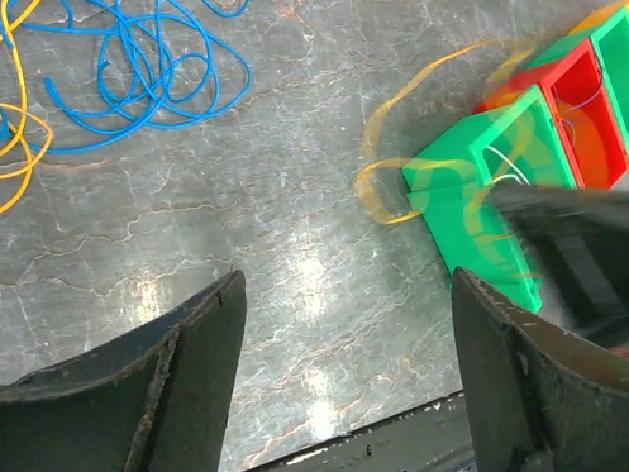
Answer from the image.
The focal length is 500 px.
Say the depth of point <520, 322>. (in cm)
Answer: about 10.1 centimetres
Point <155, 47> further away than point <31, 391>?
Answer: yes
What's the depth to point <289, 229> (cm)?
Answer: about 33.3 centimetres
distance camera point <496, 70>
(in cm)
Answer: about 48.8 centimetres
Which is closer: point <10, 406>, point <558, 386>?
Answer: point <10, 406>
